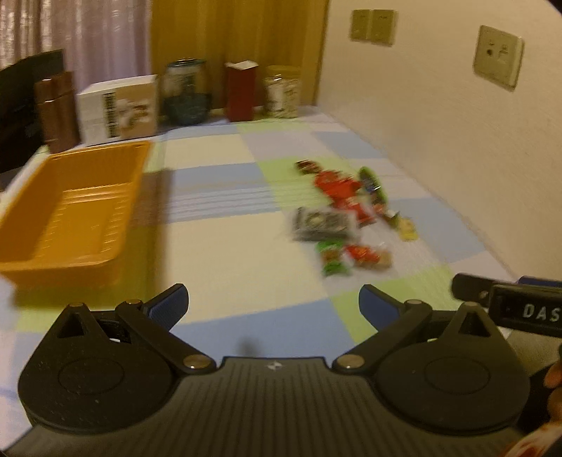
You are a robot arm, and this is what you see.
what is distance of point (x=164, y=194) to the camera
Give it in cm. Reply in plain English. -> In camera coordinates, point (x=164, y=194) has a depth of 36.9 cm.
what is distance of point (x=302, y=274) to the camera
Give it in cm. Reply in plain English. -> In camera coordinates, point (x=302, y=274) has a depth of 27.2 cm.
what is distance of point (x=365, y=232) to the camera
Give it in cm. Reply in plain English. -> In camera coordinates, point (x=365, y=232) has a depth of 33.2 cm.
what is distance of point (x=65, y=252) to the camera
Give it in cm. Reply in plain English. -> In camera coordinates, point (x=65, y=252) has a depth of 25.6 cm.
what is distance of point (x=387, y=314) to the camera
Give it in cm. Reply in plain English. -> In camera coordinates, point (x=387, y=314) has a depth of 10.1 cm.
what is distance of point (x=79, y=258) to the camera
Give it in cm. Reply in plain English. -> In camera coordinates, point (x=79, y=258) has a depth of 17.9 cm.
